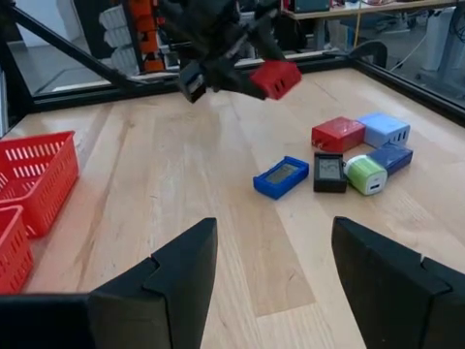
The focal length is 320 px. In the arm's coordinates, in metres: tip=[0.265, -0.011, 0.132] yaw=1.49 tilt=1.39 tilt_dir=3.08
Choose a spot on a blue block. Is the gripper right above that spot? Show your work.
Blue block: pixel (387, 130)
Going straight down, the gripper lands: below the picture
Error right in the picture ≈ 0.161 m
Error up in the picture ≈ 0.283 m
Picture right, in the arm's axes = (cos(yaw), sin(yaw)) = (cos(1.49), sin(1.49)) = (0.081, 0.997)
Picture up, in the arm's axes = (-sin(yaw), cos(yaw)) = (-0.997, 0.081)
Move = error right · picture right + error up · picture up = 0.161 · (0.081, 0.997) + 0.283 · (-0.997, 0.081) = (-0.269, 0.183) m
New position = tip + move = (0.265, -0.011) + (-0.269, 0.183) = (-0.004, 0.172) m
Length of the move = √((-0.269)² + 0.183²) = 0.325 m
Lined up (within 0.02 m)? 0.325 ≥ 0.02, so no
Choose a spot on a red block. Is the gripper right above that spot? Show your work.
Red block: pixel (337, 135)
Going straight down, the gripper lands: below the picture
Error right in the picture ≈ 0.097 m
Error up in the picture ≈ 0.283 m
Picture right, in the arm's axes = (cos(yaw), sin(yaw)) = (cos(1.49), sin(1.49)) = (0.081, 0.997)
Picture up, in the arm's axes = (-sin(yaw), cos(yaw)) = (-0.997, 0.081)
Move = error right · picture right + error up · picture up = 0.097 · (0.081, 0.997) + 0.283 · (-0.997, 0.081) = (-0.274, 0.120) m
New position = tip + move = (0.265, -0.011) + (-0.274, 0.120) = (-0.009, 0.109) m
Length of the move = √((-0.274)² + 0.120²) = 0.299 m
Lined up (within 0.02 m)? 0.299 ≥ 0.02, so no
